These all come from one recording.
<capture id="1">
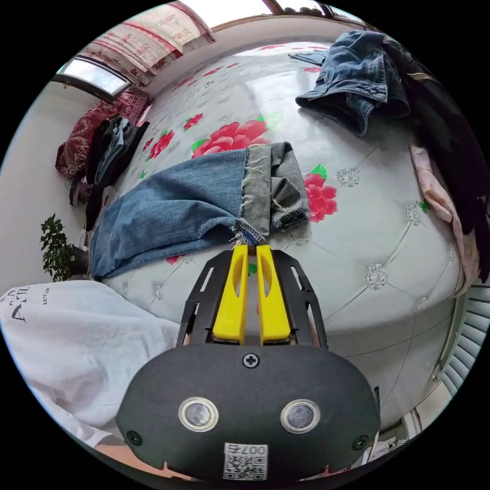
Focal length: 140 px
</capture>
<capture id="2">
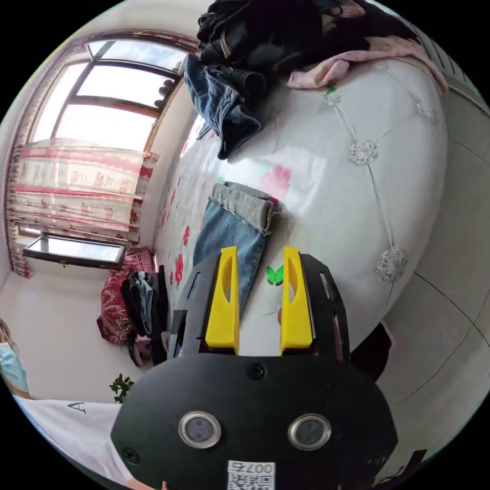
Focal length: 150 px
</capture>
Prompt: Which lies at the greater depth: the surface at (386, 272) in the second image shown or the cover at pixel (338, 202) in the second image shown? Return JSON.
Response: {"result": "cover at pixel (338, 202) in the second image shown"}

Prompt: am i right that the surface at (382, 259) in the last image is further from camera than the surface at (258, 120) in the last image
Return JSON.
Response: {"result": false}

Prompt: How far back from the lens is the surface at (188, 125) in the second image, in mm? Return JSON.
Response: {"result_mm": 1484}

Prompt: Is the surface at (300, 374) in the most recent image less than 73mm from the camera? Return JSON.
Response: {"result": true}

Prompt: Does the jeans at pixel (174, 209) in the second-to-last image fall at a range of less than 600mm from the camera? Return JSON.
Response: {"result": true}

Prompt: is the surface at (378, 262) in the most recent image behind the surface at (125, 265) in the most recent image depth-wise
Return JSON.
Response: {"result": false}

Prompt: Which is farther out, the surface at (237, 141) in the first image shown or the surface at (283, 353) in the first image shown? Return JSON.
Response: {"result": "surface at (237, 141) in the first image shown"}

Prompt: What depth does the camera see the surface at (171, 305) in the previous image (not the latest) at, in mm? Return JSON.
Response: {"result_mm": 272}

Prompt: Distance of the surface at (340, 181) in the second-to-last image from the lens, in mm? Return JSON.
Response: {"result_mm": 178}

